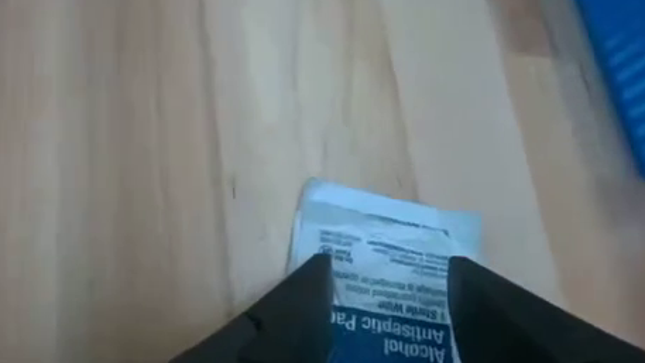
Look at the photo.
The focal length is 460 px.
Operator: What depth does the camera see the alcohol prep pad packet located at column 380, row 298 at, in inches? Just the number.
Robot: 4.5
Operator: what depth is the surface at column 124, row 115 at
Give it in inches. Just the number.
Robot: 4.4
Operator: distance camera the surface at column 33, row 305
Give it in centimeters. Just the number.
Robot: 9.3
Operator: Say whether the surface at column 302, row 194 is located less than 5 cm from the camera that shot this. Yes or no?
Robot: No.
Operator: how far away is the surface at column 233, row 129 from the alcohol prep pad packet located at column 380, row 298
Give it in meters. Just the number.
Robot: 0.057
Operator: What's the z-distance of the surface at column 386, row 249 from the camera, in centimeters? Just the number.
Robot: 12.0
